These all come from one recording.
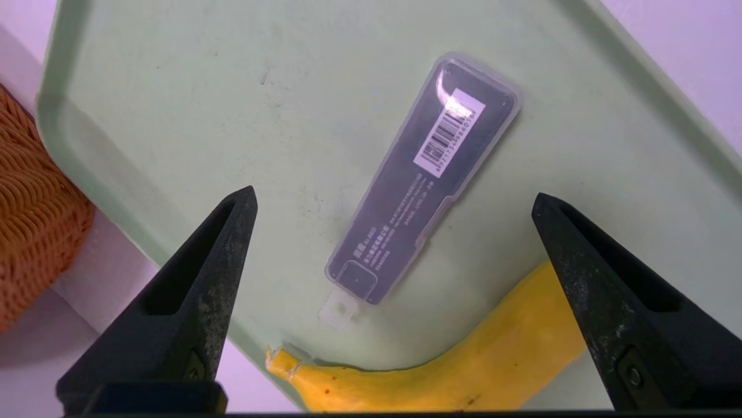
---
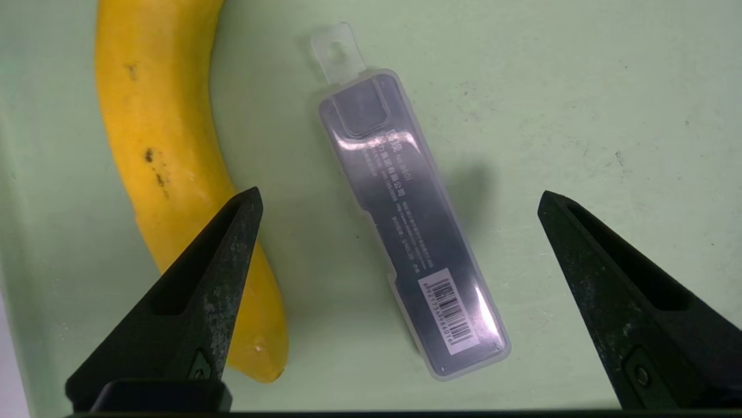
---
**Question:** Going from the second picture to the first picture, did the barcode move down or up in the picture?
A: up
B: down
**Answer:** A

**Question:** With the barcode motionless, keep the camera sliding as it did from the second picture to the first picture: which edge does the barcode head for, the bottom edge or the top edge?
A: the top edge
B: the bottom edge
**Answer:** A

